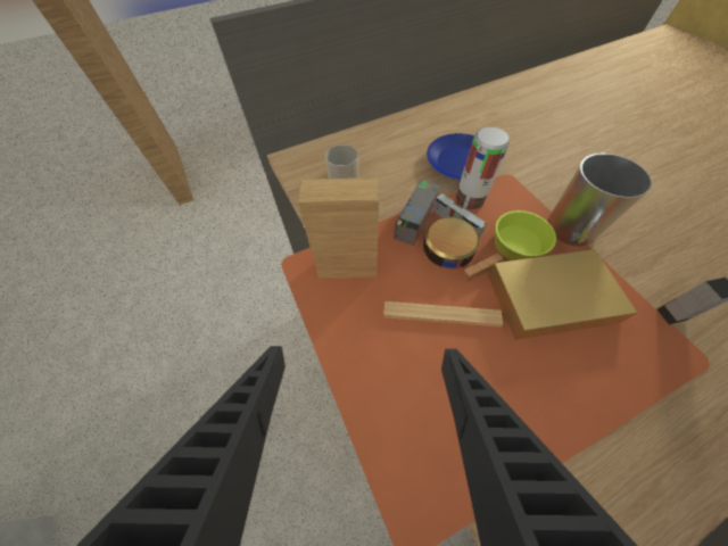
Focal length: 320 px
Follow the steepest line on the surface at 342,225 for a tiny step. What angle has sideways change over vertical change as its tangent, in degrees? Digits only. 0
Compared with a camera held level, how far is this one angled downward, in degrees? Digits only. 58
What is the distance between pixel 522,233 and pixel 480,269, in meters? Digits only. 0.123
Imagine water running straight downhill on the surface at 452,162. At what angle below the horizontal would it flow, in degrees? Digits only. 0
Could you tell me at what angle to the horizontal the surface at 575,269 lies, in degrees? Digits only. 0
